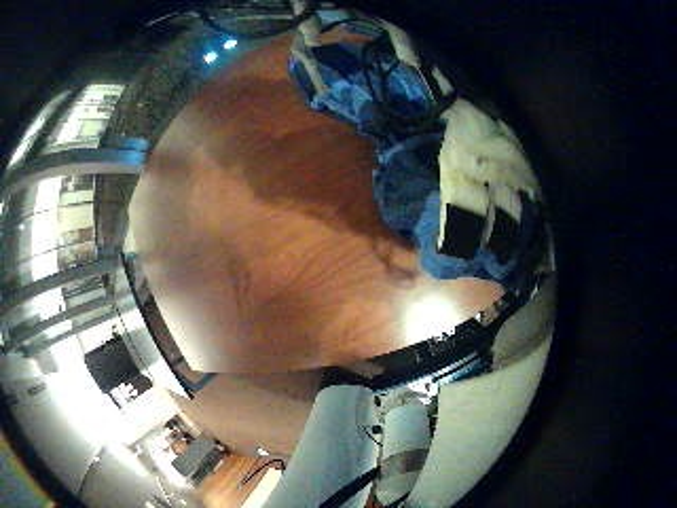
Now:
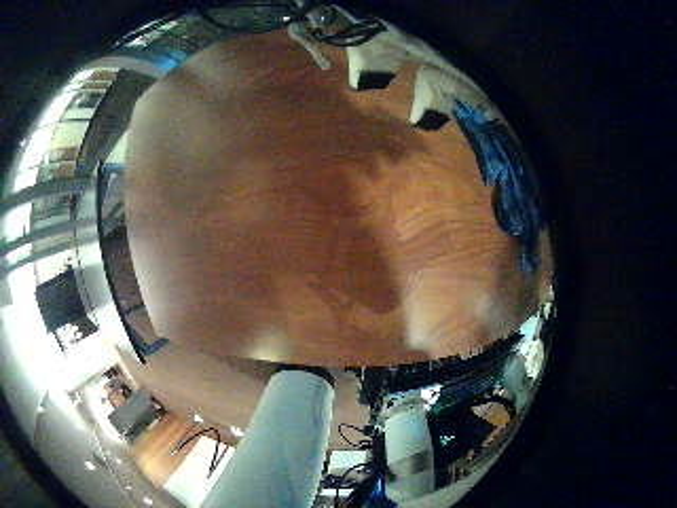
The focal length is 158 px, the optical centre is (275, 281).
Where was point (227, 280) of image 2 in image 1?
[214, 325]
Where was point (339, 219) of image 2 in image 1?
[245, 280]
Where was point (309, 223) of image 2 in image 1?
[234, 287]
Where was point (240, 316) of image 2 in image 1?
[227, 345]
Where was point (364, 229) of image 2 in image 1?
[259, 282]
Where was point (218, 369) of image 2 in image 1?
[269, 399]
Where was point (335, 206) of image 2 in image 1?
[241, 274]
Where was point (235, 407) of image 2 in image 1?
[294, 433]
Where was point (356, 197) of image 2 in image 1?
[248, 265]
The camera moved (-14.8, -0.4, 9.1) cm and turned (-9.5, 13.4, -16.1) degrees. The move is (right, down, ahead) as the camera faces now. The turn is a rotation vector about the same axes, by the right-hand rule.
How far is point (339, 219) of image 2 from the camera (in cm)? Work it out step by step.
In image 1: (245, 280)
Lens distortion: small
Without the rotation = (245, 280) rotated by (9.5, -13.4, 16.1) degrees = (209, 238)
Shift in x = 209 - 339 = -130 px
Pixels from centre = 209 - 275 = -66 px
Depth = (focal length * move right - pixels from centre * move ahead) / shift = (158 * (-14.8) - (-66) * 9.1) / (-130) = (-2338.4 - (-600.6)) / (-130) = -1737.8 / (-130) = 13.4 cm
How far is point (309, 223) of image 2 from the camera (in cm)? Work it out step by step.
In image 1: (234, 287)
Lens distortion: small
Without the rotation = (234, 287) rotated by (9.5, -13.4, 16.1) degrees = (195, 242)
Shift in x = 195 - 309 = -114 px
Pixels from centre = 195 - 275 = -80 px
Depth = (focal length * move right - pixels from centre * move ahead) / shift = (158 * (-14.8) - (-80) * 9.1) / (-114) = (-2338.4 - (-728)) / (-114) = -1610.4 / (-114) = 14.1 cm
